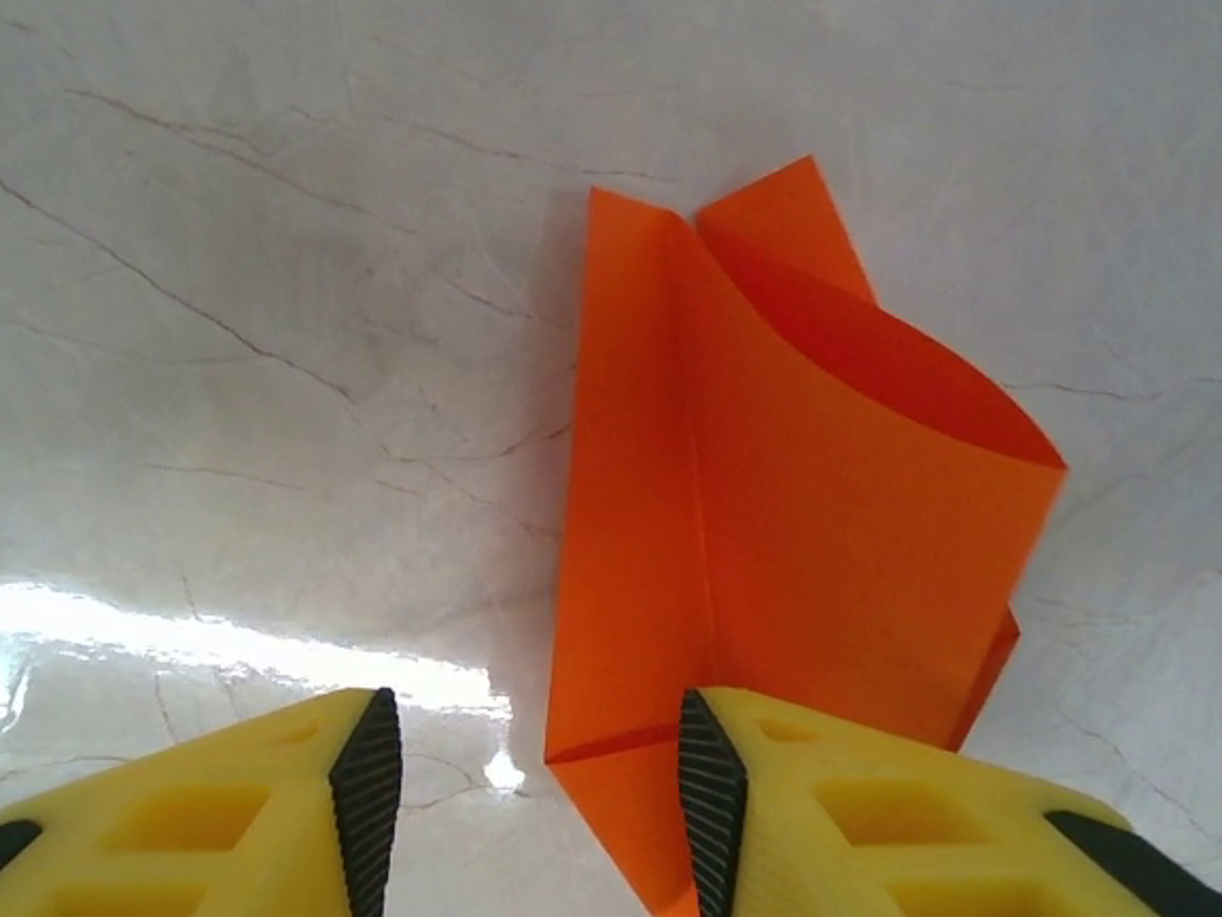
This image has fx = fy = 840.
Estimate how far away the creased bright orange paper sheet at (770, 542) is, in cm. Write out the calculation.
Real size ~ 6.5 cm
Endpoints: (564, 525), (1023, 563)
Size in pixels = sqrt((1023 - 564)**2 + (563 - 525)**2) = 461 px
Depth = focal length * real size / size in pixels = 840 * 6.5 / 461 = 11.8 cm
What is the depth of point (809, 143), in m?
0.144
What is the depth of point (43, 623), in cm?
12.4
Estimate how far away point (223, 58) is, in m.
0.114
